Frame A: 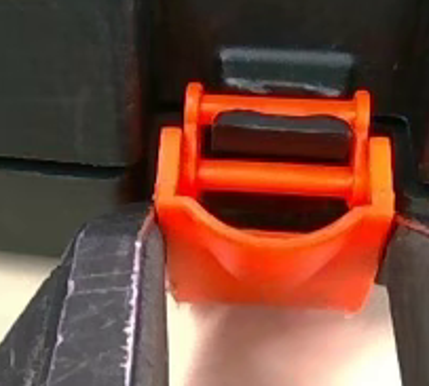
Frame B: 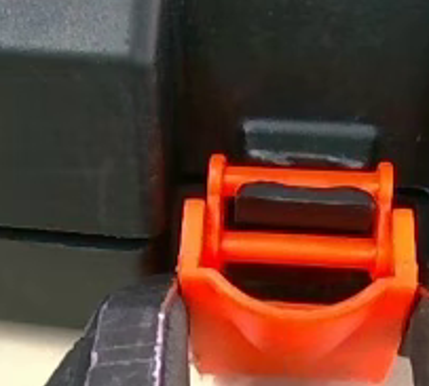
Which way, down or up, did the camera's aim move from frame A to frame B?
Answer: up
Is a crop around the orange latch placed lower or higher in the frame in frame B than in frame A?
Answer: lower
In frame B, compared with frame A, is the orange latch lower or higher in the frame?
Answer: lower
